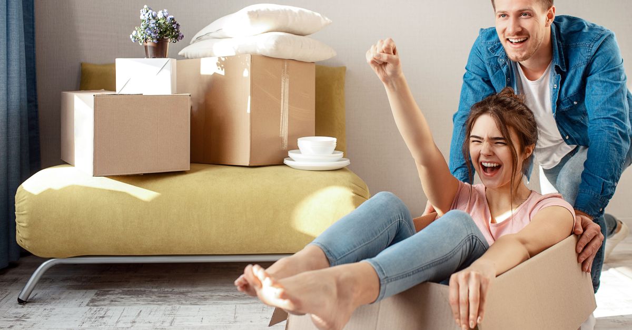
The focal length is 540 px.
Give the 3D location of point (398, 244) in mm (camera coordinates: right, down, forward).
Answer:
(162, 157, 1066)

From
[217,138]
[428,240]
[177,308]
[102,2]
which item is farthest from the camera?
[102,2]

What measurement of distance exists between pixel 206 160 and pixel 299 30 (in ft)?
2.17

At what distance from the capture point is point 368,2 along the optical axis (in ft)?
9.06

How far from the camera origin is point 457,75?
2.85 m

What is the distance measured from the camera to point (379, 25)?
2.78 meters

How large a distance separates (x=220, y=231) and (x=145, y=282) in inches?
17.2

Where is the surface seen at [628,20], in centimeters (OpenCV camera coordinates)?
(165, -77, 288)

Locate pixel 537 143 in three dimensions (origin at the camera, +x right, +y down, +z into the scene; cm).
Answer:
(71, -7, 175)

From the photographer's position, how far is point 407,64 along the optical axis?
2818mm

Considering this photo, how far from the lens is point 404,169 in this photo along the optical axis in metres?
2.88

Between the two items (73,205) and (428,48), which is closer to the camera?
(73,205)

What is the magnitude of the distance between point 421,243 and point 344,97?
167 cm

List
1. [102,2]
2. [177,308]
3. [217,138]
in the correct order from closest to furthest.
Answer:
[177,308] < [217,138] < [102,2]

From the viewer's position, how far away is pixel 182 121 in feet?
6.51

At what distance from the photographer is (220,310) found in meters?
1.83

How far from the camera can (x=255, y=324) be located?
1731 millimetres

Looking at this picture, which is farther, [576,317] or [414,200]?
[414,200]

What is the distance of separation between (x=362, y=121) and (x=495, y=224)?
1.49 meters

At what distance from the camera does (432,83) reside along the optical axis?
2842 millimetres

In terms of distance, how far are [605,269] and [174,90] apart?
1.96 meters

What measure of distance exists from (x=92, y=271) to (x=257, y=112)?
95 cm
